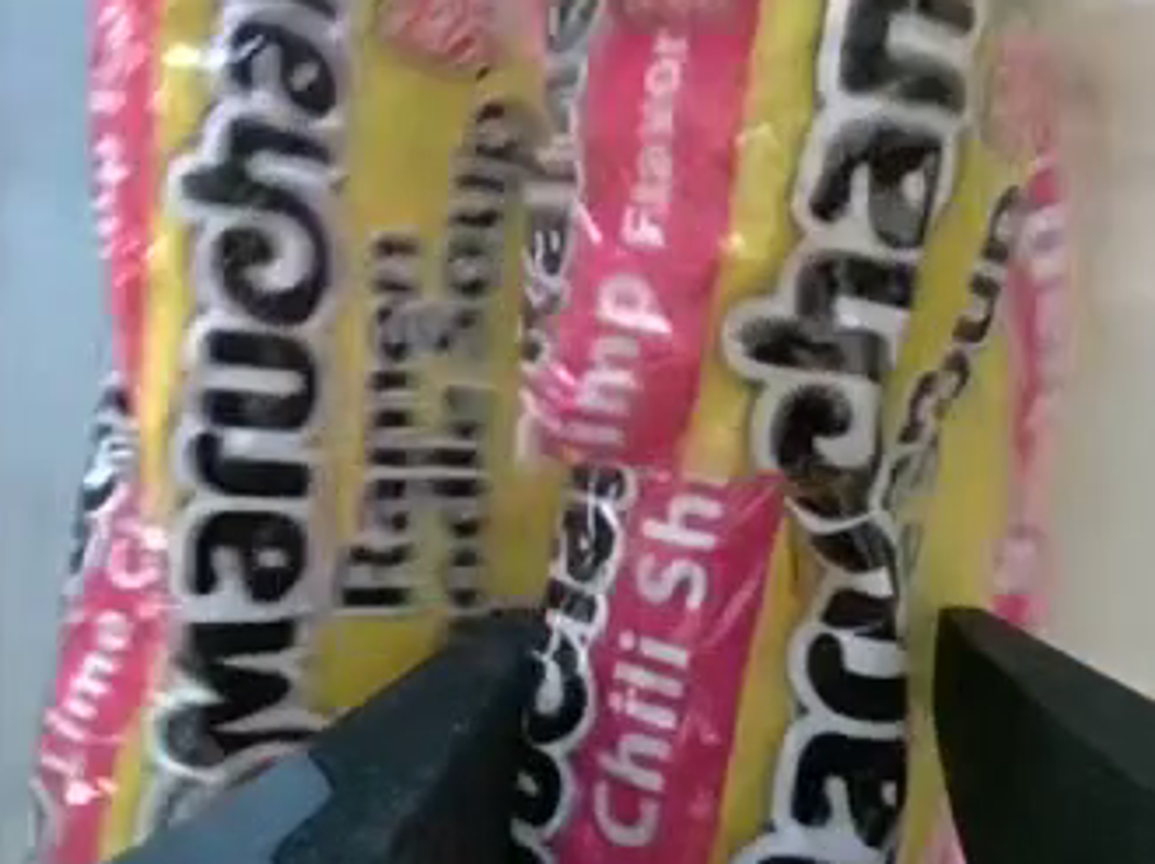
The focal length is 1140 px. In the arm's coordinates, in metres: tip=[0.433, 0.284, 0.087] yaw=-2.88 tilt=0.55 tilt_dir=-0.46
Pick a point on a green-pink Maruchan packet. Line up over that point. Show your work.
Green-pink Maruchan packet: at (652, 337)
Spot straight below the gripper: (731, 650)
Gap right in the image ~ 0.004 m
Gap up in the image ~ 0.028 m
Image right, in the arm's axes = (cos(yaw), sin(yaw)) = (cos(-2.88), sin(-2.88)) = (-0.966, -0.259)
Image up, in the arm's axes = (-sin(yaw), cos(yaw)) = (0.259, -0.966)
Move = gap right * image right + gap up * image up = 0.004 * (-0.966, -0.259) + 0.028 * (0.259, -0.966) = (0.003, -0.028) m
Goal = tip + move = (0.433, 0.284) + (0.003, -0.028) = (0.436, 0.256) m
Length of the move = sqrt(0.003**2 + (-0.028)**2) = 0.028 m
Lined up to begin with (within 0.02 m)? 0.028 >= 0.02, so no
